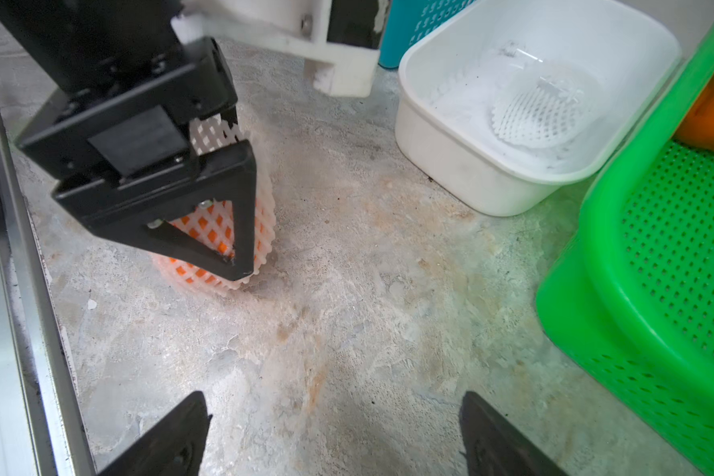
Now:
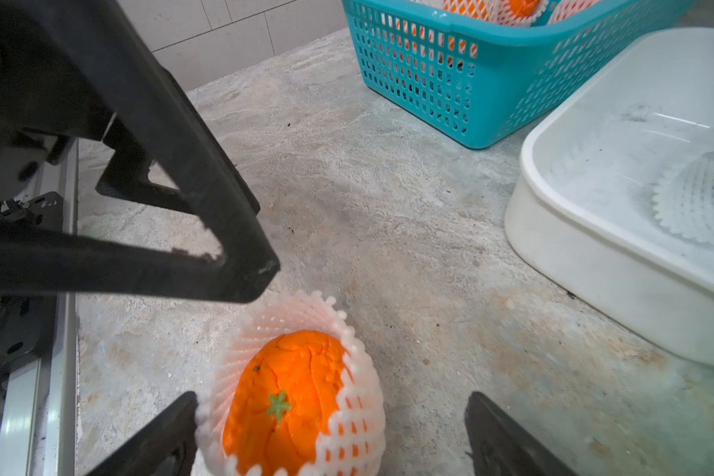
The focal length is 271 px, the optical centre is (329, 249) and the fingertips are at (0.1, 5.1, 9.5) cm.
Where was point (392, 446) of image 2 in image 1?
[298, 270]
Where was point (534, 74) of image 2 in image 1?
[425, 0]
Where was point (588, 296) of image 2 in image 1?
[439, 179]
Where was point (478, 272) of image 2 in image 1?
[372, 164]
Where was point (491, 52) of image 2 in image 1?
out of view
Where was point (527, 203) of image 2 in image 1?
[402, 105]
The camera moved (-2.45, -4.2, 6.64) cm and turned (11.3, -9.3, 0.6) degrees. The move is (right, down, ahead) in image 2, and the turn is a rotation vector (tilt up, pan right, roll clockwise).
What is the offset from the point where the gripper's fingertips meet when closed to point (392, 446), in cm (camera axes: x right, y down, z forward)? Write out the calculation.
Same point in image 1: (298, 270)
Lens distortion: small, but non-square pixels can throw off triangulation
Depth ≈ 15.0 cm
Right of the camera ≈ 3.5 cm
Down from the camera ≈ 10.2 cm
From the fingertips = (right, down, depth) − fingertips = (3.5, 10.2, 15.0) − (0.1, 5.1, 9.5) = (3.4, 5.1, 5.5) cm
Between the fingers? no
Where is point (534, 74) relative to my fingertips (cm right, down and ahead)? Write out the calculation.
Same point in image 1: (425, 0)
Lens distortion: small
Corrected for the turn = (425, 0) rotated by (-11.3, 9.3, -0.6) degrees = (457, 71)
Disparity in x = 457 − 534 = -77 px
Pixels from centre = 457 − 329 = 128 px
Depth = (focal length × move right − pixels from centre × move ahead) ÷ disparity = (271 × (-2.45) − 128 × 6.64) ÷ (-77) = (-663.95 − 849.92) ÷ (-77) = -1513.87 ÷ (-77) = 19.7 cm
Right of the camera ≈ 15.0 cm
Down from the camera ≈ -11.9 cm
From the fingertips = (right, down, depth) − fingertips = (15.0, -11.9, 19.7) − (0.1, 5.1, 9.5) = (14.9, -17.0, 10.2) cm
Between the fingers? no
